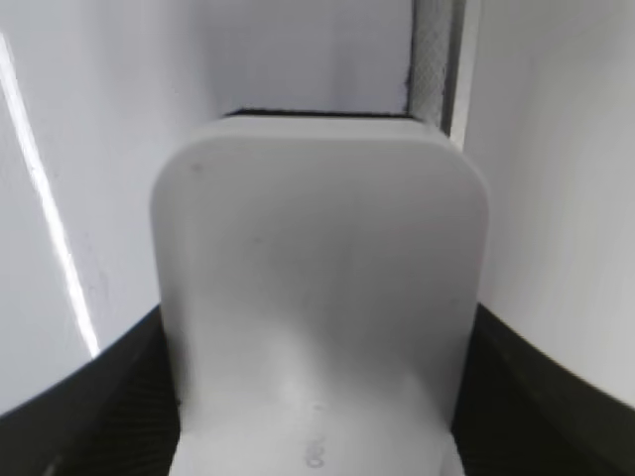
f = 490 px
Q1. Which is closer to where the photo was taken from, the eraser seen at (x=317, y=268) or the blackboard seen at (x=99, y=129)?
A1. eraser

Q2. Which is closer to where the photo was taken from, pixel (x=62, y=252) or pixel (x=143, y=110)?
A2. pixel (x=143, y=110)

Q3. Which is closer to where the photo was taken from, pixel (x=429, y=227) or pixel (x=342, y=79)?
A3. pixel (x=429, y=227)

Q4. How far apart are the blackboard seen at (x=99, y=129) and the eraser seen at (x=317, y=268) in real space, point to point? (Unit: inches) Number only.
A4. 4.5

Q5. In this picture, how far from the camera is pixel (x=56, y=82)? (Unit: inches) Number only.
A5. 6.3

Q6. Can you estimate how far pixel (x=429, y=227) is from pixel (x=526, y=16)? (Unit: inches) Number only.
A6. 3.8

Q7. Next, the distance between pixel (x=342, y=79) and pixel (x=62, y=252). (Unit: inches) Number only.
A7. 4.9

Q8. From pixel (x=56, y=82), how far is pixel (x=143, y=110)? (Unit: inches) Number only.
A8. 1.1

